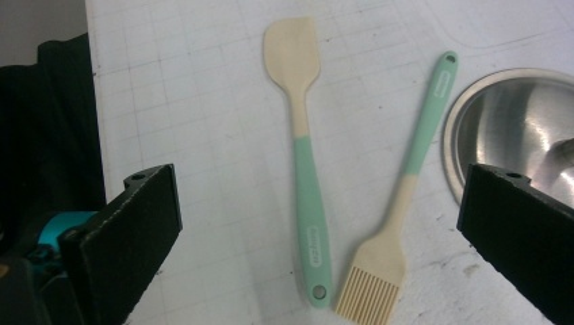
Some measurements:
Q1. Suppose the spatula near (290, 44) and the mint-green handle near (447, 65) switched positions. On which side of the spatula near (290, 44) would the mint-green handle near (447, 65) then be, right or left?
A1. left

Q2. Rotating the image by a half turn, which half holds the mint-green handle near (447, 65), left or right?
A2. left

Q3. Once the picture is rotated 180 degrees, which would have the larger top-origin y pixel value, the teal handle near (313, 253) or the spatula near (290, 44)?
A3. the spatula

